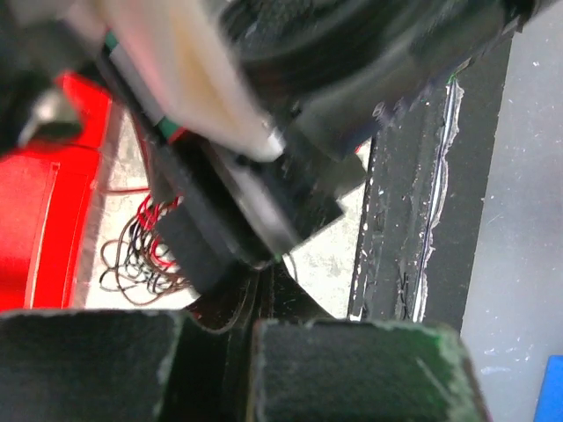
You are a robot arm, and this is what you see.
farther one between the spot at pixel [91, 145] and the spot at pixel [506, 226] ... spot at pixel [506, 226]
sensor-to-spot at pixel [416, 286] distance (centimetres) ... 31.2
Euclidean distance the spot at pixel [91, 145] to the spot at pixel [471, 216] (centimetres) ... 31.1
the spot at pixel [20, 299] distance to camera (centimetres) ... 23.7
depth at the spot at pixel [471, 216] (centimetres) ... 31.3
the spot at pixel [361, 231] depth from viewpoint (centimetres) ... 29.4
depth at the spot at pixel [219, 296] (centimetres) ... 9.0
